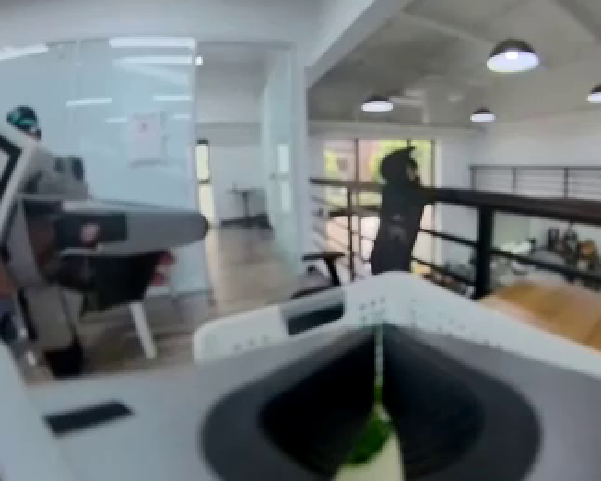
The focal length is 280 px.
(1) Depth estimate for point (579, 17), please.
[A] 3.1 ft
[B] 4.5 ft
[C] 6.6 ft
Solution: [C] 6.6 ft
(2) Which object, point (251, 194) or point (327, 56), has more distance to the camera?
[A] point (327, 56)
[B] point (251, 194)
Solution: [B] point (251, 194)
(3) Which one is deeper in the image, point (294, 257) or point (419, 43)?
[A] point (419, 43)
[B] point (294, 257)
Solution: [A] point (419, 43)
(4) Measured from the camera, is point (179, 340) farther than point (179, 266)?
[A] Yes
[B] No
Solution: [B] No
